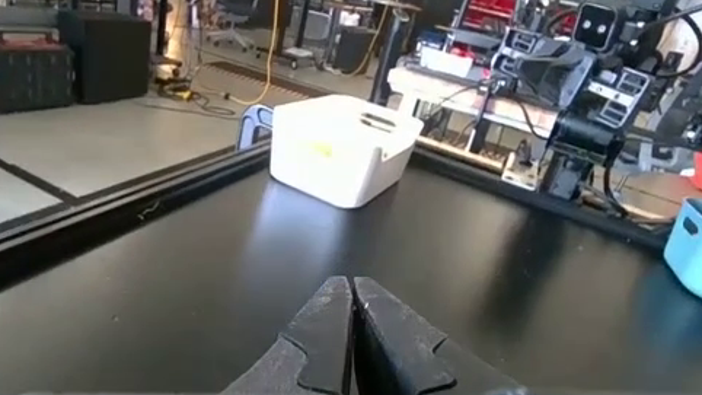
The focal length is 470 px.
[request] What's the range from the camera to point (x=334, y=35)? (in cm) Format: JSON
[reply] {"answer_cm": 572.7}
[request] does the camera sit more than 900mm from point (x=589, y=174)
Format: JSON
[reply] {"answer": false}
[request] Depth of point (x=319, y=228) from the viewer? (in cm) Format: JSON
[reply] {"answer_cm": 48.8}
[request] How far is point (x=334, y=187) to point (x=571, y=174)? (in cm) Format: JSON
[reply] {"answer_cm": 36.7}
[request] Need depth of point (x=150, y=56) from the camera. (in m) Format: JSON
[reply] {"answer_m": 3.730}
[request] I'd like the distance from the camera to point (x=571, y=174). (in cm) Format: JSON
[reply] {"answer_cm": 69.5}
